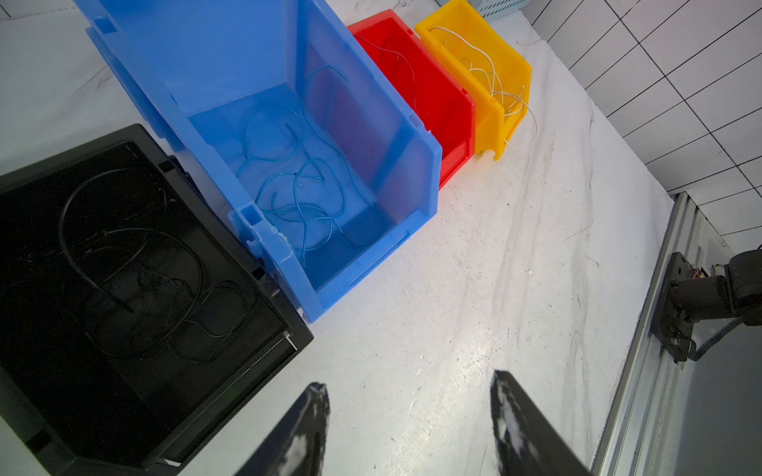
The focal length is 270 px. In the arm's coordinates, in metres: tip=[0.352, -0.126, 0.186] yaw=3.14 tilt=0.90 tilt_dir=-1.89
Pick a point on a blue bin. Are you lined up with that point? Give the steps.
Blue bin: at (424, 164)
Where the gripper would land, going straight down: (327, 366)
Gap right in the image ≈ 0.056 m
Gap up in the image ≈ 0.150 m
Image right, in the arm's axes = (cos(yaw), sin(yaw)) = (cos(3.14), sin(3.14)) = (-1.000, 0.002)
Image up, in the arm's axes = (-sin(yaw), cos(yaw)) = (-0.002, -1.000)
Move = gap right * image right + gap up * image up = 0.056 * (-1.000, 0.002) + 0.150 * (-0.002, -1.000) = (-0.056, -0.150) m
Goal = tip + move = (0.352, -0.126) + (-0.056, -0.150) = (0.296, -0.276) m
Length of the move = sqrt((-0.056)^2 + (-0.150)^2) = 0.160 m
Lined up (within 0.02 m)? 0.160 >= 0.02, so no
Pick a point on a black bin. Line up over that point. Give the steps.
Black bin: at (82, 391)
Where the gripper would land, going straight down: (327, 366)
Gap right in the image ≈ -0.142 m
Gap up in the image ≈ -0.006 m
Image right, in the arm's axes = (cos(yaw), sin(yaw)) = (cos(3.14), sin(3.14)) = (-1.000, 0.002)
Image up, in the arm's axes = (-sin(yaw), cos(yaw)) = (-0.002, -1.000)
Move = gap right * image right + gap up * image up = -0.142 * (-1.000, 0.002) + (-0.006) * (-0.002, -1.000) = (0.142, 0.006) m
Goal = tip + move = (0.352, -0.126) + (0.142, 0.006) = (0.494, -0.120) m
Length of the move = sqrt(0.142^2 + 0.006^2) = 0.142 m
Lined up before moving (within 0.02 m)? 0.142 >= 0.02, so no
